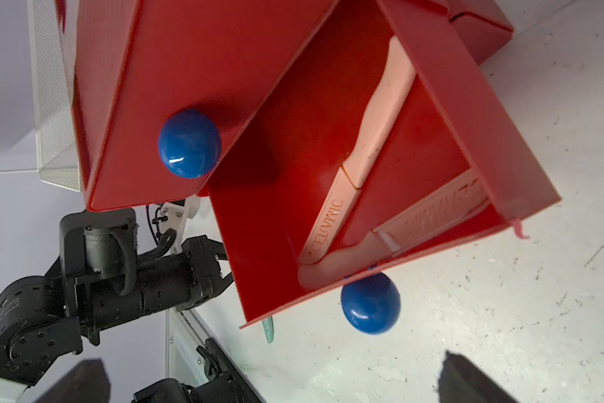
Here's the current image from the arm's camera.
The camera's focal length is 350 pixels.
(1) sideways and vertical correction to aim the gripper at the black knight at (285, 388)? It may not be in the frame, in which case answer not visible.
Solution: not visible
(2) Can you see the salmon pink fruit knife? Write 1 for yes and 0 for no.
Solution: 1
